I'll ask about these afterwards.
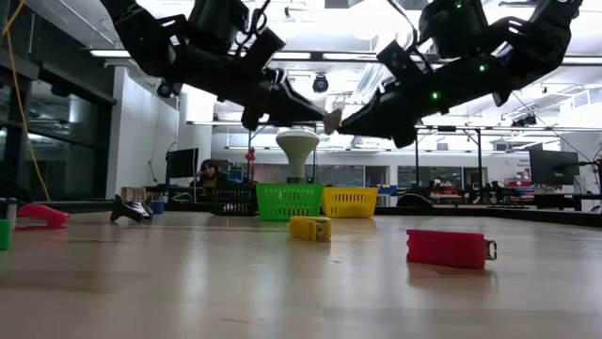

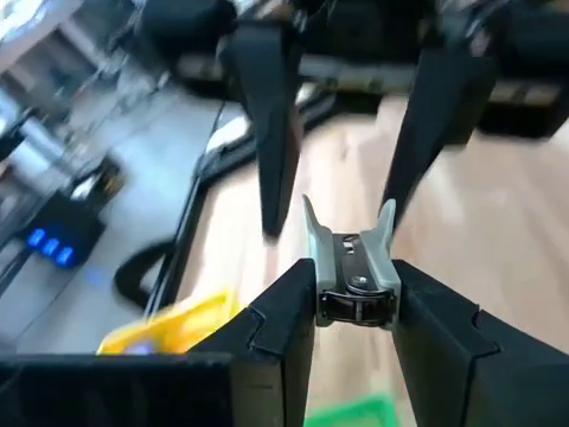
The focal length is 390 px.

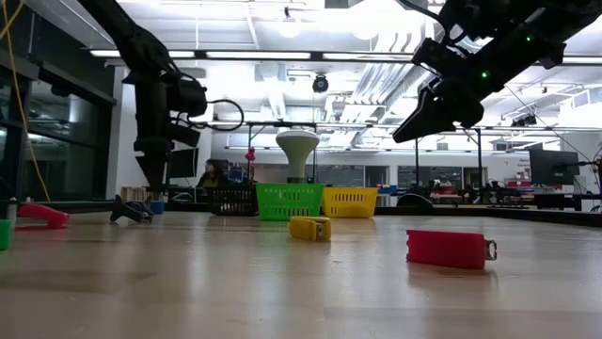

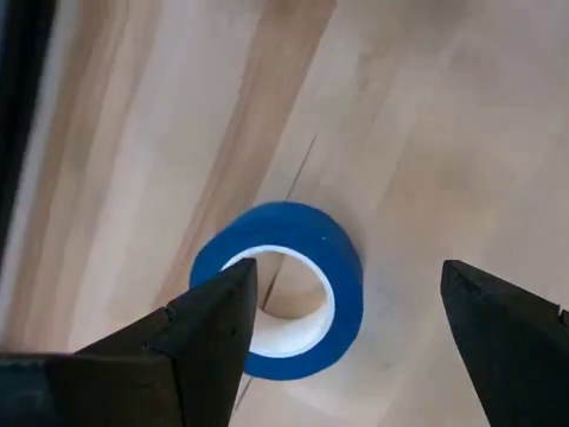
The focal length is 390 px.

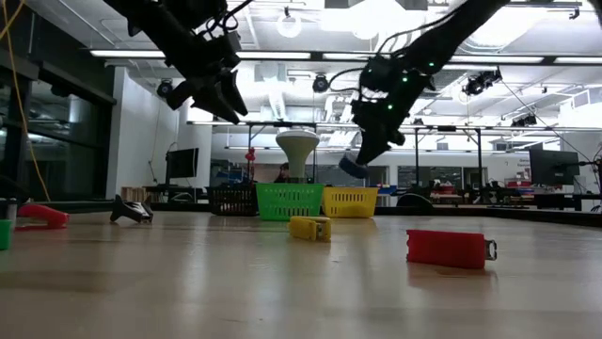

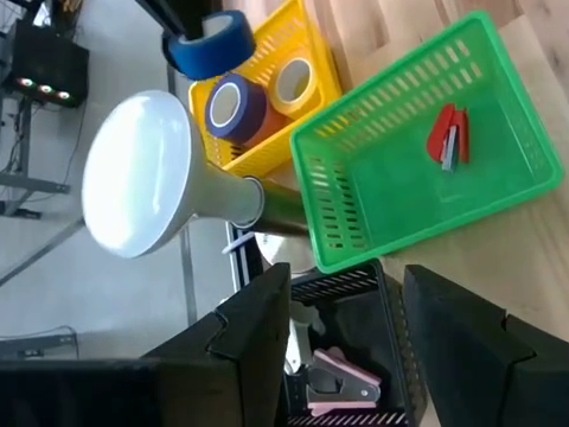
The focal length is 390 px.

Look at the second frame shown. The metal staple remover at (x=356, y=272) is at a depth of 0.10 m.
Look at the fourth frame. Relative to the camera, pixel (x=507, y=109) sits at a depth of 0.13 m.
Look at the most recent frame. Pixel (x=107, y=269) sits 2.51 m from the camera.
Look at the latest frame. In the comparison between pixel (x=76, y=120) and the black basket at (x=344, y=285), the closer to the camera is the black basket at (x=344, y=285).
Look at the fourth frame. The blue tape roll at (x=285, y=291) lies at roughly 0.17 m from the camera.
